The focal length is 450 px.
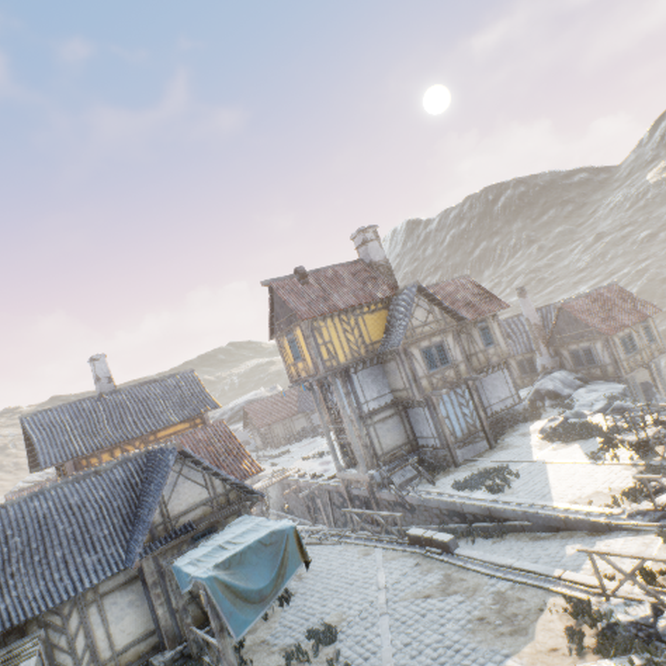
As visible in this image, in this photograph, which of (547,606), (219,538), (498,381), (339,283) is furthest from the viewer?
(498,381)

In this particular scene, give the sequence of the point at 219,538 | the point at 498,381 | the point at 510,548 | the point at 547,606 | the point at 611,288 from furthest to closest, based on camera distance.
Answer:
the point at 611,288 > the point at 498,381 > the point at 510,548 > the point at 219,538 > the point at 547,606

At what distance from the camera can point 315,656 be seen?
11.9m

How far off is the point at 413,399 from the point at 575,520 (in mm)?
10512

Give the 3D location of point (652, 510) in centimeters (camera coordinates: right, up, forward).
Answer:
(907, -511, 1344)

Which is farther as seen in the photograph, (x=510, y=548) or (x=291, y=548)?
(x=510, y=548)

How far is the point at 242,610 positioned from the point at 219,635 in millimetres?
824

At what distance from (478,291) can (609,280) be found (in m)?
57.5

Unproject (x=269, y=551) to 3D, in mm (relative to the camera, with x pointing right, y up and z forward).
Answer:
(-1902, -6402, 12944)

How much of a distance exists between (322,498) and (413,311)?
1360cm

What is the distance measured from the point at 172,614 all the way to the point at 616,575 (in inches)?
502

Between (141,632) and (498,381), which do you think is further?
(498,381)

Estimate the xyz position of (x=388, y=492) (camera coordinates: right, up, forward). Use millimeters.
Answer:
(2788, -8298, 23403)

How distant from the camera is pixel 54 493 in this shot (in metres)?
14.7

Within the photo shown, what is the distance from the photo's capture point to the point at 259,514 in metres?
35.4

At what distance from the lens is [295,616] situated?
14.3 metres

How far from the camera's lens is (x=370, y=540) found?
59.5ft

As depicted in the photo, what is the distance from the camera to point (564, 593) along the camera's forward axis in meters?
11.3

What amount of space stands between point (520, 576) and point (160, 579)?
35.5ft

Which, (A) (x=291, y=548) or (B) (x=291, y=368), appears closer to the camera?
(A) (x=291, y=548)

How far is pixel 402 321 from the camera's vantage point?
24.8 m

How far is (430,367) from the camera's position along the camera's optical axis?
25.0 metres

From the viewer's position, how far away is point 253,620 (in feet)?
39.2
